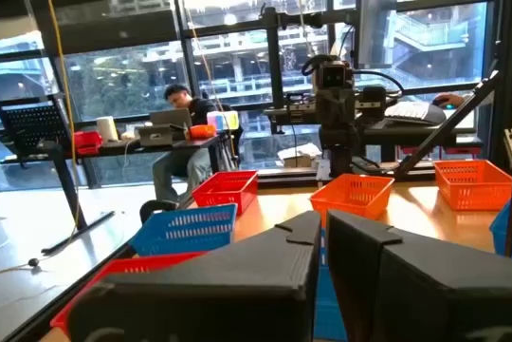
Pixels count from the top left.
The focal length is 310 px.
What forward advance puts the fingertips level with the red basket seen at 137,265? Use a full sentence.
In the gripper's forward direction, the gap from the tips to the red basket seen at 137,265 measures 24.4 cm.
Tell me the sideways distance I'd have to cover to line up with the red basket seen at 137,265. Use a full sentence.
The off-center distance of the red basket seen at 137,265 from the gripper centerline is 21.9 cm left.
I want to point straight at the red basket seen at 137,265. In my camera view, up or down? Use a full sentence.
In the wrist camera frame, the gripper points at the red basket seen at 137,265 by going down.
